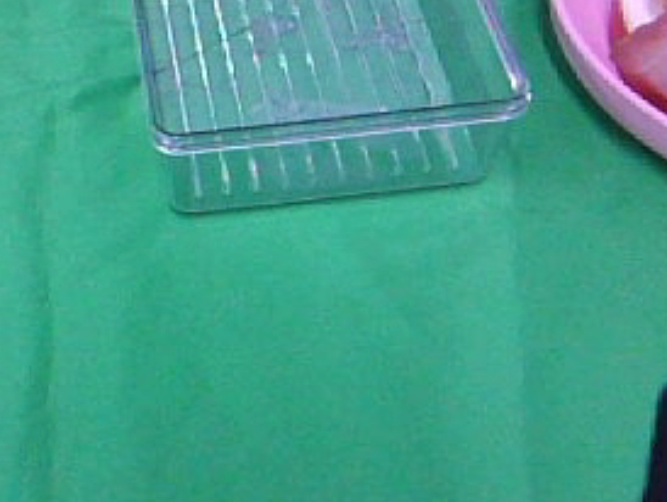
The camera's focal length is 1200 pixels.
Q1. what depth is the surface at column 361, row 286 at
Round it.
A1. 43 centimeters

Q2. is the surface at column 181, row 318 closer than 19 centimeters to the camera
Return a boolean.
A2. false

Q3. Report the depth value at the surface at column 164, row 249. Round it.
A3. 44 centimeters

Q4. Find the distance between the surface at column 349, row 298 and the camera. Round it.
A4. 43 centimeters

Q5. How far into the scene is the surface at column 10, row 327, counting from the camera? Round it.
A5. 41 centimeters

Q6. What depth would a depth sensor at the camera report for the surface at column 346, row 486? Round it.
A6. 39 centimeters

